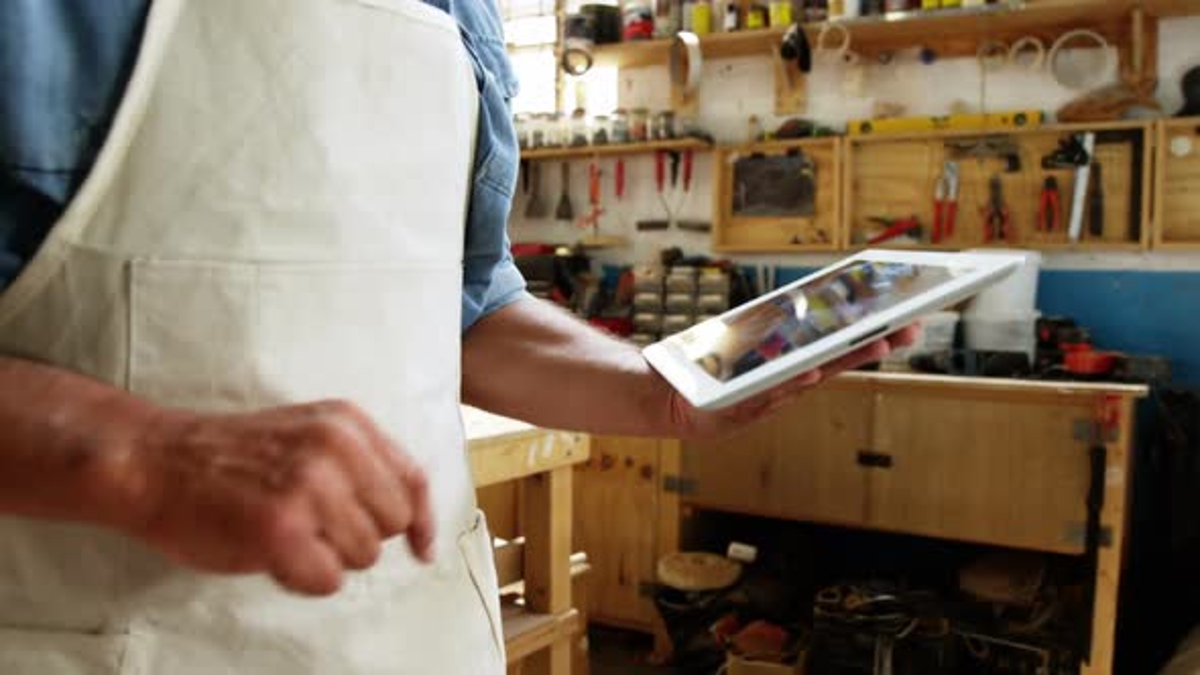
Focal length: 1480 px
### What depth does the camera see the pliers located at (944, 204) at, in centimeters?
431.7 cm.

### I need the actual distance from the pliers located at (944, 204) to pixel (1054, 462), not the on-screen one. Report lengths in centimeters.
96.5 cm.

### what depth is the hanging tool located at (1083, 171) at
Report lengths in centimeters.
414.3 cm.

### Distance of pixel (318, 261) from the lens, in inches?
78.0 in.

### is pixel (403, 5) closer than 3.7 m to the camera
Yes.

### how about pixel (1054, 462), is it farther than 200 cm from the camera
Yes.

